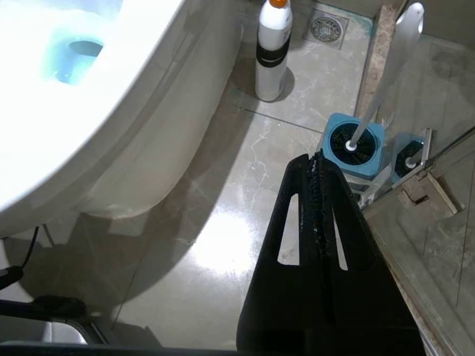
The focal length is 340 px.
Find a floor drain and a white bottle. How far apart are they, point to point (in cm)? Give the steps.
Floor drain: pixel (325, 26), depth ≈ 84.6 cm
White bottle: pixel (274, 34), depth ≈ 57.2 cm
Difference in the image plane ≈ 18.6 cm
Depth difference = 84.6 − 57.2 = 27.4 cm
Distance = √(difference in the image plane² + depth difference²) = √(18.6² + 27.4²) = 33.1 cm
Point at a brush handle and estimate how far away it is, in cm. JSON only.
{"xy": [410, 21], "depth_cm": 33.2}
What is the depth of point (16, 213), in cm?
28.8
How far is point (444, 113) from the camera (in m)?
0.775
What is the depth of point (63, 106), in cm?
30.2
